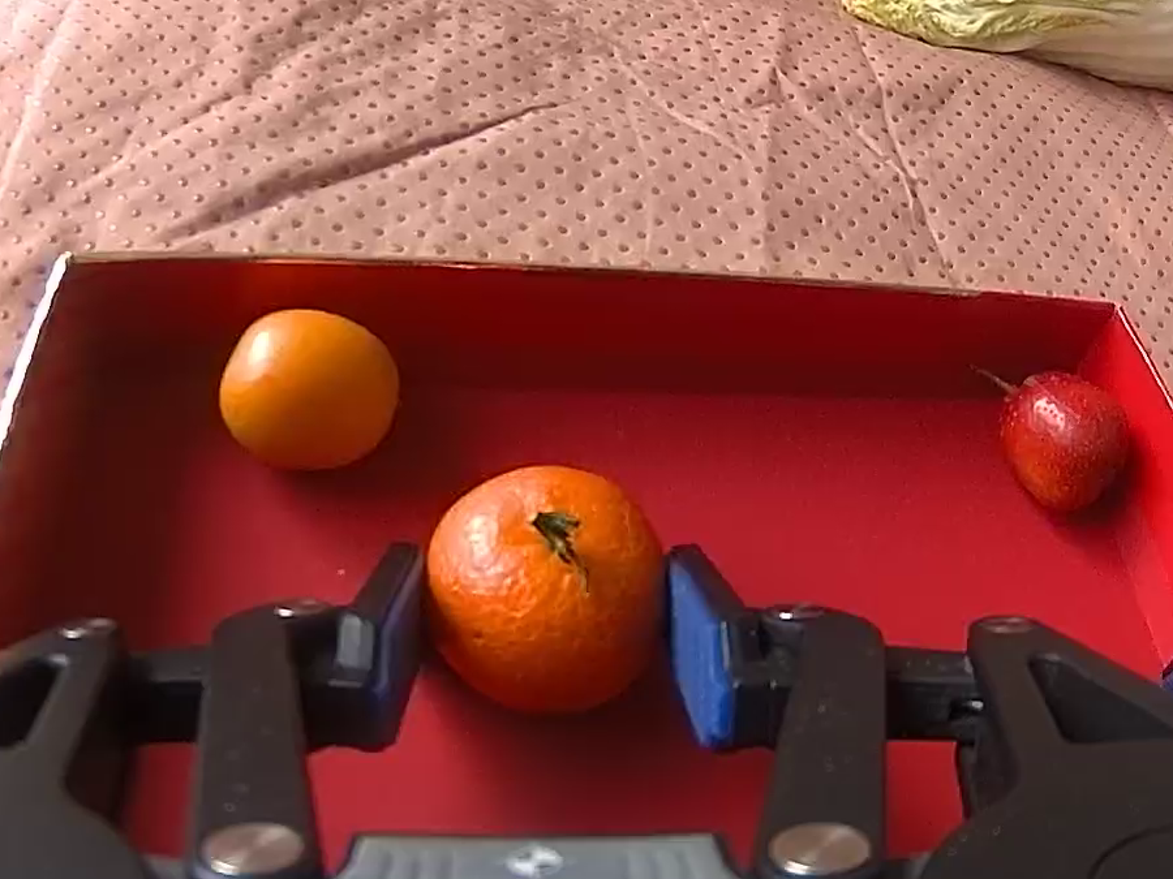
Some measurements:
Operator: After spinning the image a full circle, would the small red fruit seen at (1062, 436) lie right or left of centre?
Robot: right
Operator: Which appears later when sweeping across the photo from left to right, the small red fruit seen at (1062, 436) or the tangerine seen at (542, 589)?
Robot: the small red fruit
Operator: With only leftward moves allowed in the camera's view, which of the smooth orange seen at (312, 384) or the tangerine seen at (542, 589) should be moved to close the gap between them?
Robot: the tangerine
Operator: Starting from the middle of the photo, should the arm slide right or left to avoid the smooth orange seen at (312, 384)?
Robot: right
